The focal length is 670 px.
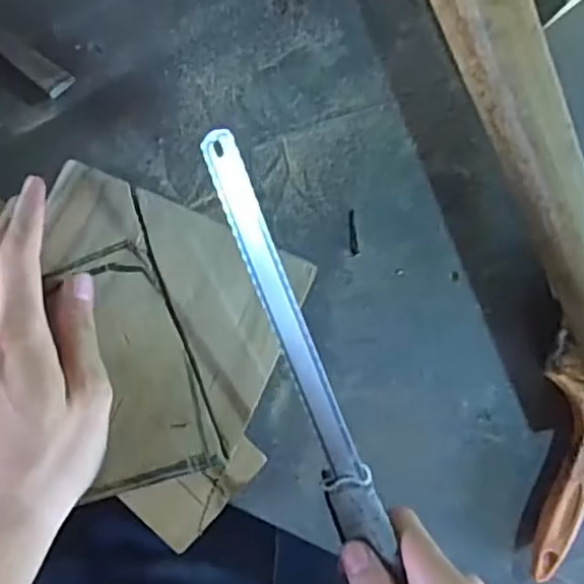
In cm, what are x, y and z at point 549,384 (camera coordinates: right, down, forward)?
(16.3, 6.3, 45.4)

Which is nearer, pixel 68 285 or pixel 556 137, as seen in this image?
pixel 68 285

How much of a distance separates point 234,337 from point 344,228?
12.6 cm

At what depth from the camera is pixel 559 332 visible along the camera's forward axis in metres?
0.459

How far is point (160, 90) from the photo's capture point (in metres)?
0.424

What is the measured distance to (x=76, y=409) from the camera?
0.289 metres

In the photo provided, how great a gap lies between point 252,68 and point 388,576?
313mm

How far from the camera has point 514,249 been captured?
18.30 inches

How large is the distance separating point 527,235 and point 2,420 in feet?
1.129

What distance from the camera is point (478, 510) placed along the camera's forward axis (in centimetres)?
43.3

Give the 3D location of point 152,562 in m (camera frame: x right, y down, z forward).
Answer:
(-0.092, 0.177, 0.415)

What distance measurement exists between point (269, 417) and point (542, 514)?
0.605 ft

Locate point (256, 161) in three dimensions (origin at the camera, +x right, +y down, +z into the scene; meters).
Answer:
(-0.026, -0.079, 0.433)

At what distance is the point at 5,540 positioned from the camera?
0.854ft

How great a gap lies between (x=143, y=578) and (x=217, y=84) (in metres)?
0.318

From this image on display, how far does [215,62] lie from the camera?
0.437 metres

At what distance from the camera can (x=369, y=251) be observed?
44.0cm

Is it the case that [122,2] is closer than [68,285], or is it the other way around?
[68,285]

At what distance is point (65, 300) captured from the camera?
31.7cm

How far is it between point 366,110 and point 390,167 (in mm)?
40
